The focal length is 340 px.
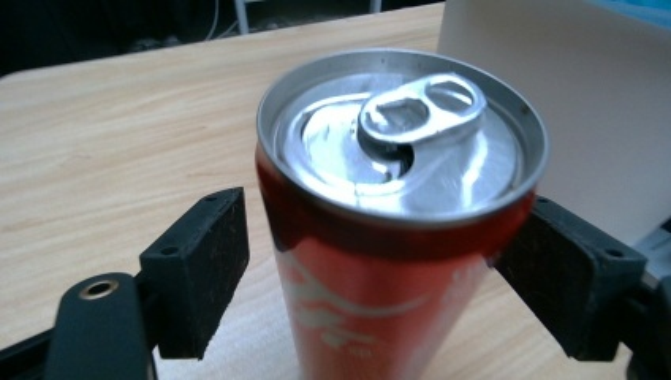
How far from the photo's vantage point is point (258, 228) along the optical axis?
0.29 metres

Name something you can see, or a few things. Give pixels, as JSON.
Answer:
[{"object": "can", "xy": [396, 238]}]

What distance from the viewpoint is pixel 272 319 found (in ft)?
0.74

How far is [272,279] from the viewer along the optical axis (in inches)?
9.91

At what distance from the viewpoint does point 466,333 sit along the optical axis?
0.23 metres

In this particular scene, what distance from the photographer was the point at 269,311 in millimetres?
231
